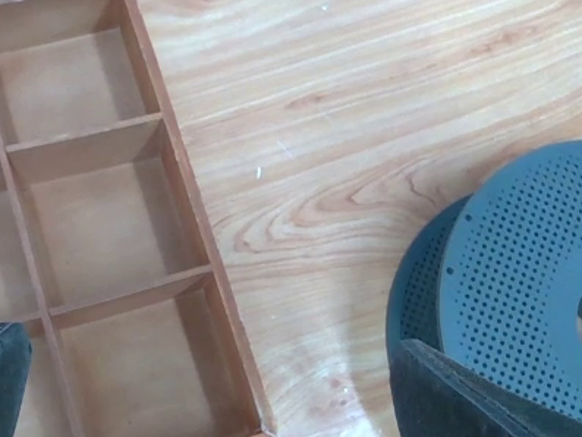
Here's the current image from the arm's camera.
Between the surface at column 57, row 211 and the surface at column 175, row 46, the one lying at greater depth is the surface at column 175, row 46.
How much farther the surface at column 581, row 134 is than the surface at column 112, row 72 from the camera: 68mm.
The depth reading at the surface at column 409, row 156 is 408mm.
